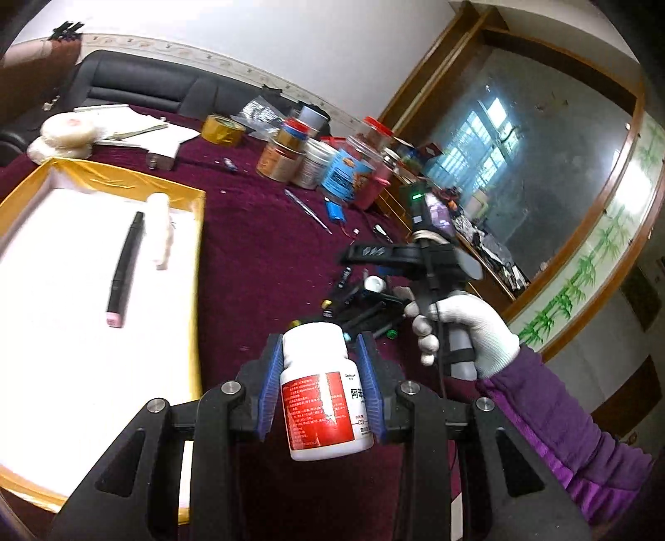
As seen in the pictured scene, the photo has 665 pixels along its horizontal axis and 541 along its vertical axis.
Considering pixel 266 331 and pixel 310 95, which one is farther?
pixel 310 95

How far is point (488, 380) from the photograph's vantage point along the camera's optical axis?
21.7cm

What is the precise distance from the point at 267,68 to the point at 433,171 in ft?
4.086

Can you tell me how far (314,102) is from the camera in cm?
152.1

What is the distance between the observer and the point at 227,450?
1.93 inches

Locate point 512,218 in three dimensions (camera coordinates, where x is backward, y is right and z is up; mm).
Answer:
(-986, 952, 273)

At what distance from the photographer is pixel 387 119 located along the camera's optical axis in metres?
1.527

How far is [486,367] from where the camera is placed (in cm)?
21.7

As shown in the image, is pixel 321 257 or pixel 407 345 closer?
pixel 407 345

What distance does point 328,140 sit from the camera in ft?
4.173

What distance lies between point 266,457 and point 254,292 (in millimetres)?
166

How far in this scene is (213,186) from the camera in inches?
14.56

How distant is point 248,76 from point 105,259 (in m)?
1.651

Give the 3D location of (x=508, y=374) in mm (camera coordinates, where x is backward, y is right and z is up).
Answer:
(-202, 201, -107)

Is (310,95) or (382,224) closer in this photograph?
(382,224)

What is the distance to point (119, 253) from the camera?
7.39 inches

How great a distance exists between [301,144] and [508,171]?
1207mm

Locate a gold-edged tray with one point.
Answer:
(195,258)
